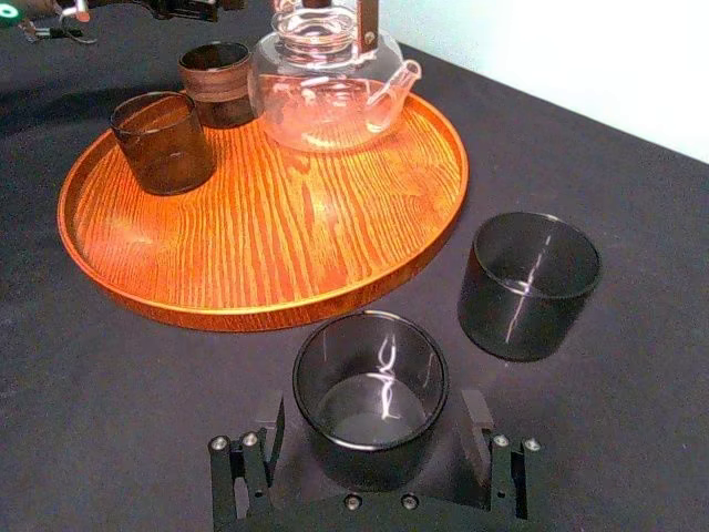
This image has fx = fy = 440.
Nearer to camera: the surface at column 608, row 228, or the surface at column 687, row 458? surface at column 687, row 458
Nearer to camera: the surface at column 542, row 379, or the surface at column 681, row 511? surface at column 681, row 511
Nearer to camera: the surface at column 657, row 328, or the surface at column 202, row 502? surface at column 202, row 502
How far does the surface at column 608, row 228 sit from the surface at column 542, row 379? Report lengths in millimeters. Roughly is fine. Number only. 144
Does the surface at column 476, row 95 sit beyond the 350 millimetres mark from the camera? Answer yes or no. yes
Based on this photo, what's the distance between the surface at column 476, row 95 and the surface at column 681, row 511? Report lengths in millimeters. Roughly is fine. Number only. 395
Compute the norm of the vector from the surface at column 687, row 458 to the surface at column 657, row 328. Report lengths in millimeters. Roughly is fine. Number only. 77
